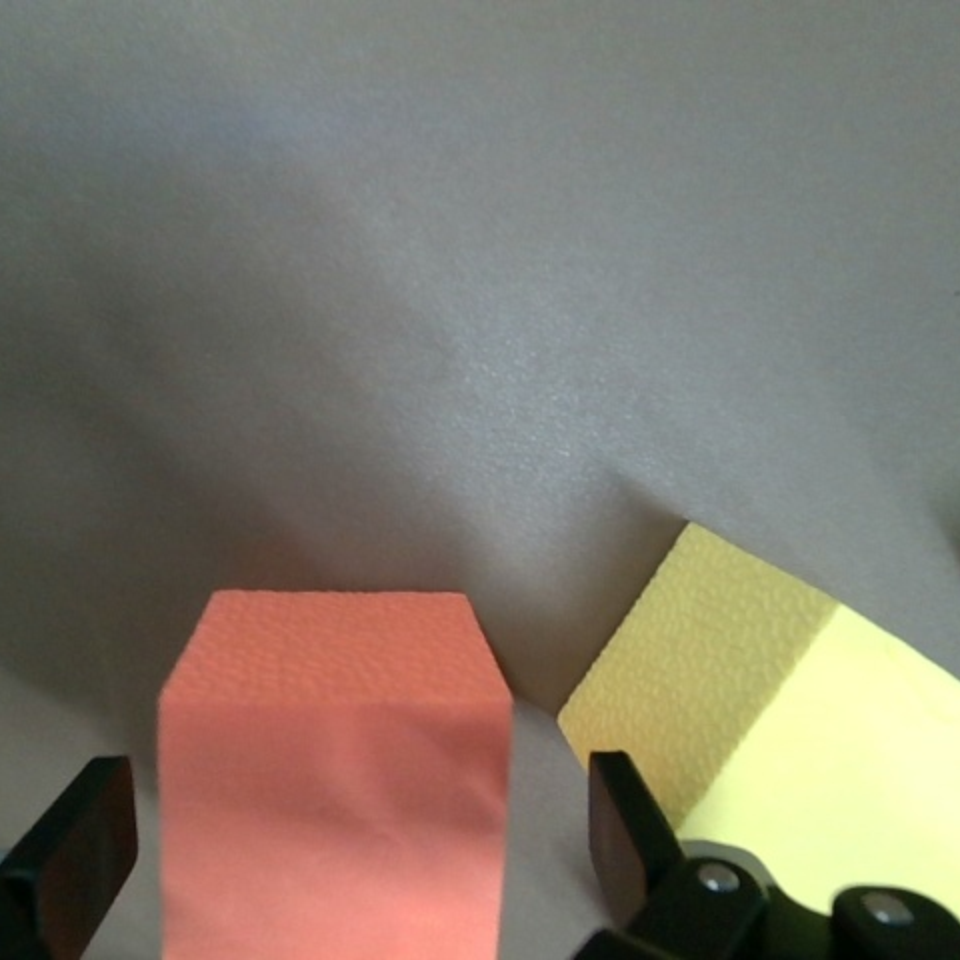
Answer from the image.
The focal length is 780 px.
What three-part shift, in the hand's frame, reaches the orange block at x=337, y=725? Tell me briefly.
0.00 m left, 0.02 m up and 0.04 m back to reach the orange block at x=337, y=725.
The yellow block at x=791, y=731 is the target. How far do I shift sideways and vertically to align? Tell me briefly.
Translate 0.08 m right and 0.02 m up.
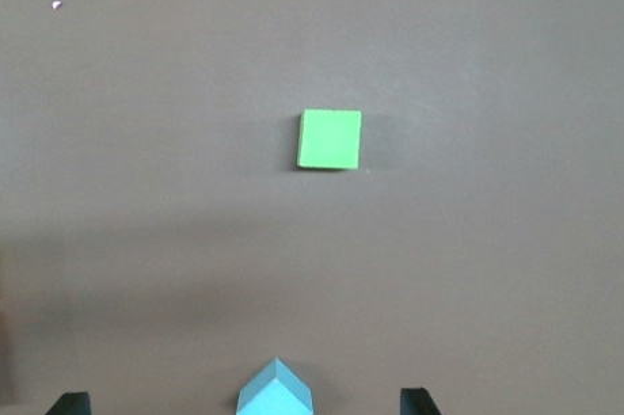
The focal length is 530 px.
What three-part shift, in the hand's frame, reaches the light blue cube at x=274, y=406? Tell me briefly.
0.01 m right, 0.20 m down and 0.38 m forward to reach the light blue cube at x=274, y=406.
